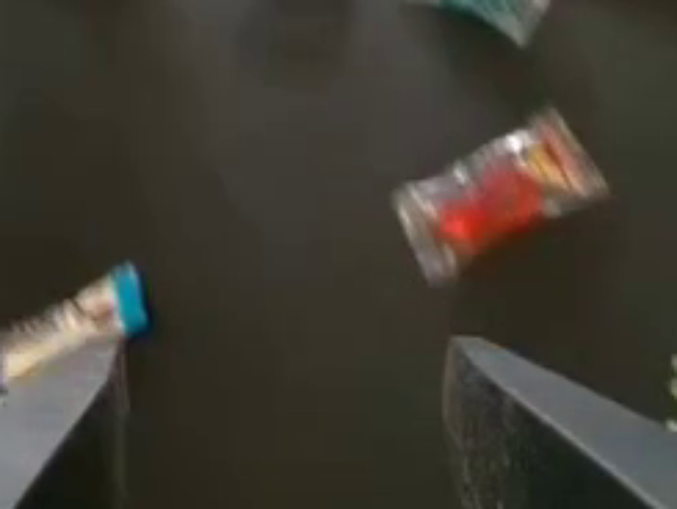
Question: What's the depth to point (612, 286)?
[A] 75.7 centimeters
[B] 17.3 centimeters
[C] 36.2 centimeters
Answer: [C] 36.2 centimeters

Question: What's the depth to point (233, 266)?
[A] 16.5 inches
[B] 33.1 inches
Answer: [A] 16.5 inches

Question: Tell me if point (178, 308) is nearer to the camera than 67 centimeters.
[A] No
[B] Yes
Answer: [B] Yes

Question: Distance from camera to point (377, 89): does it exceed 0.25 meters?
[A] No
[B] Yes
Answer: [B] Yes

